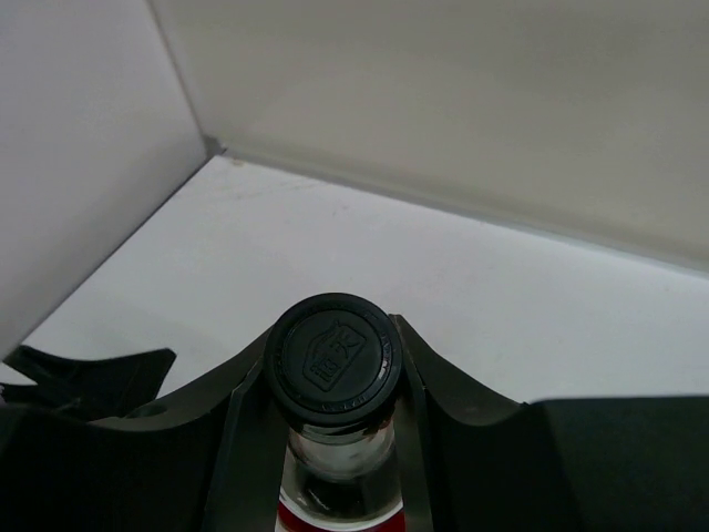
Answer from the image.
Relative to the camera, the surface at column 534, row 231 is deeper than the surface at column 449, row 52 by 118 millimeters.
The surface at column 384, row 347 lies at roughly 105 millimeters from the camera.
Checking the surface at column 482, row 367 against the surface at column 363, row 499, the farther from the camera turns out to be the surface at column 482, row 367.
